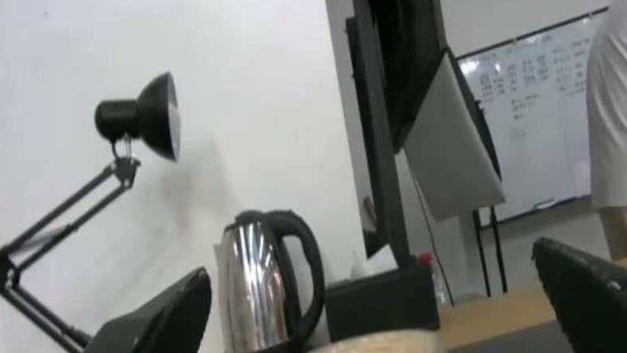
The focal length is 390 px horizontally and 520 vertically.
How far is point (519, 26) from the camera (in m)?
2.667
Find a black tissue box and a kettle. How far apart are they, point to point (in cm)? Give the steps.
Black tissue box: pixel (397, 299), depth ≈ 74.5 cm
Kettle: pixel (266, 331), depth ≈ 73.7 cm
Offset in the image plane ≈ 25.4 cm
Depth offset = 74.5 − 73.7 = 0.8 cm
Distance = √(offset in the image plane² + depth offset²) = √(25.4² + 0.8²) = 25.4 cm
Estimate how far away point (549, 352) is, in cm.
49.6
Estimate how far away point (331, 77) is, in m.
0.862
